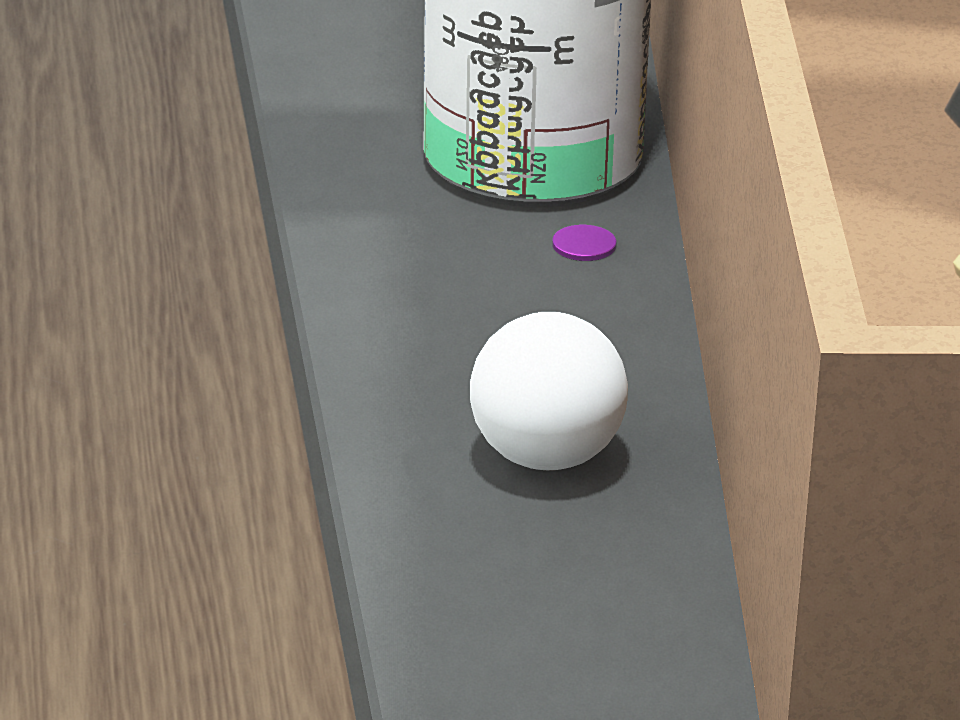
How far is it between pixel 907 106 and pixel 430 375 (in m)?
0.216

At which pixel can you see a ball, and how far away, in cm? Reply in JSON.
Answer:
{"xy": [548, 391], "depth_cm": 73.2}

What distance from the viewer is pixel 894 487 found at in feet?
1.945

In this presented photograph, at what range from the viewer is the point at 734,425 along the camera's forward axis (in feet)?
2.378

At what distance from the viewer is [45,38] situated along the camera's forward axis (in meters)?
3.082

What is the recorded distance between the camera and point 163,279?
266.1cm

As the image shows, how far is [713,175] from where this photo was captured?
77.6cm

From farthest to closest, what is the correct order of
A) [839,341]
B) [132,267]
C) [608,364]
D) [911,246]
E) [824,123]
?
[132,267]
[824,123]
[911,246]
[608,364]
[839,341]

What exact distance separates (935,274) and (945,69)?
5.28 inches

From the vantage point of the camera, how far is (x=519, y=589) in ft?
2.338

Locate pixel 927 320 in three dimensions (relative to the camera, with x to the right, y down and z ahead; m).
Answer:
(0.123, -0.011, 0.818)

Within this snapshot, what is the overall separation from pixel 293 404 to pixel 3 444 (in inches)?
9.52

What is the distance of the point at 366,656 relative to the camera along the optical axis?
690 millimetres

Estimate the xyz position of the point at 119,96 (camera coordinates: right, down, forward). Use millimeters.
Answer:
(-359, -262, 2971)

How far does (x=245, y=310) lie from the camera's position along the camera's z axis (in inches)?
103.05

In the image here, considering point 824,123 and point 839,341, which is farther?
point 824,123

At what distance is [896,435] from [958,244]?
0.279m

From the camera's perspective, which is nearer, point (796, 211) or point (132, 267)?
point (796, 211)
